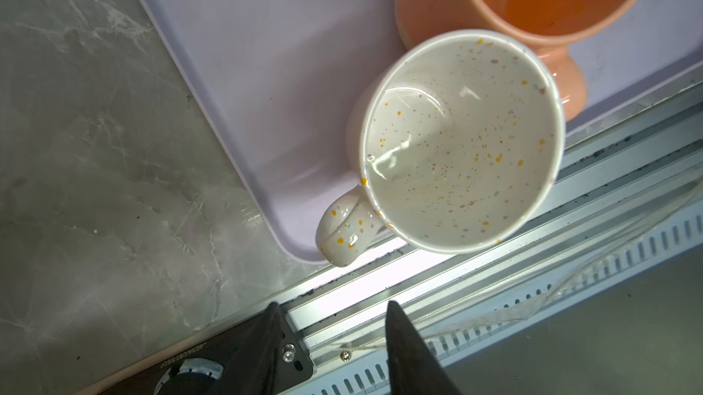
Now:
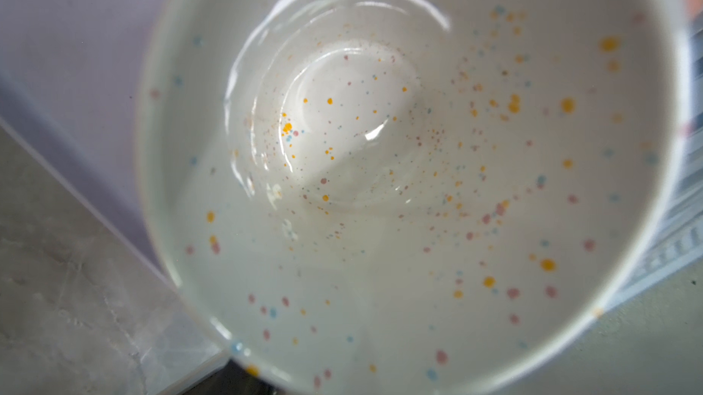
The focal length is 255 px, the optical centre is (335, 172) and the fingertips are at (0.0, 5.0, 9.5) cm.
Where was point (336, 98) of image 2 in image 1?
[403, 114]
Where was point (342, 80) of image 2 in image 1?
[411, 106]
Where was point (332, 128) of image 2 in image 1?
[391, 128]
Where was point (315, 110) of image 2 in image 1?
[388, 113]
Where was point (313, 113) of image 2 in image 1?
[385, 113]
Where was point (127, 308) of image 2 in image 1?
[223, 243]
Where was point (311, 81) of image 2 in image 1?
[394, 96]
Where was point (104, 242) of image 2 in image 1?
[223, 191]
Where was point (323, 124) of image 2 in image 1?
[387, 123]
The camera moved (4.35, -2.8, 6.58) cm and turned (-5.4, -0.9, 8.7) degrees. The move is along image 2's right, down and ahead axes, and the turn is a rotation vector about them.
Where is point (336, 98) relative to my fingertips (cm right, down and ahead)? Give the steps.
Match in image 1: (403, 114)
Lens distortion: small
Without the rotation = (403, 114) rotated by (5.4, 0.9, -8.7) degrees = (398, 78)
Parallax in x = 398 - 336 = 62 px
Pixels from centre = 398 - 335 = 63 px
Depth = (focal length * move right - pixels from centre * move ahead) / parallax = (255 * 4.35 - 63 * 6.58) / 62 = (1109.25 - 414.54) / 62 = 694.71 / 62 = 11.2 cm
Right of the camera ≈ 0.1 cm
Down from the camera ≈ -3.0 cm
Offset = (right, down, depth) - fingertips = (0.1, -3.0, 11.2) - (0.0, 5.0, 9.5) = (0.1, -8.0, 1.7) cm
Is that point where the fingertips would close? no
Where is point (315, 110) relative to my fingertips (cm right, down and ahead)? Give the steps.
Match in image 1: (388, 113)
Lens distortion: small
Without the rotation = (388, 113) rotated by (5.4, 0.9, -8.7) degrees = (382, 79)
Parallax in x = 382 - 315 = 67 px
Pixels from centre = 382 - 335 = 47 px
Depth = (focal length * move right - pixels from centre * move ahead) / parallax = (255 * 4.35 - 47 * 6.58) / 67 = (1109.25 - 309.26) / 67 = 799.99 / 67 = 11.9 cm
Right of the camera ≈ -0.9 cm
Down from the camera ≈ -2.7 cm
Offset = (right, down, depth) - fingertips = (-0.9, -2.7, 11.9) - (0.0, 5.0, 9.5) = (-0.9, -7.7, 2.4) cm
Is that point where the fingertips would close? no
